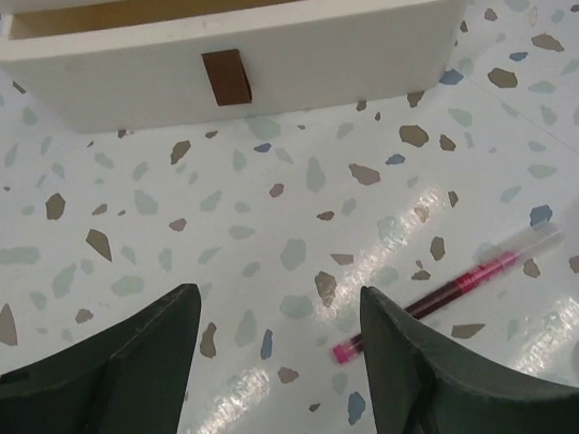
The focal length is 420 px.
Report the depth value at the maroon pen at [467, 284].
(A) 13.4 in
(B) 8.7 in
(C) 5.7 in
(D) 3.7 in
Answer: (B) 8.7 in
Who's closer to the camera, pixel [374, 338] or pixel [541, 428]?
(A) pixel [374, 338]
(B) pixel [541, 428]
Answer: (B) pixel [541, 428]
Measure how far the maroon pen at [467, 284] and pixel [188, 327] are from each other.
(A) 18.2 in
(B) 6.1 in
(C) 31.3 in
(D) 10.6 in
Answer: (B) 6.1 in
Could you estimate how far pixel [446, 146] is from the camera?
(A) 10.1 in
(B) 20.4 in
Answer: (A) 10.1 in
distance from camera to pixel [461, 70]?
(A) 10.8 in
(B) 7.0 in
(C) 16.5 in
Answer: (A) 10.8 in
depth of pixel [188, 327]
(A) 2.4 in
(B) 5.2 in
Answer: (B) 5.2 in
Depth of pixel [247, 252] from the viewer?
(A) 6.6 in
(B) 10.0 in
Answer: (B) 10.0 in
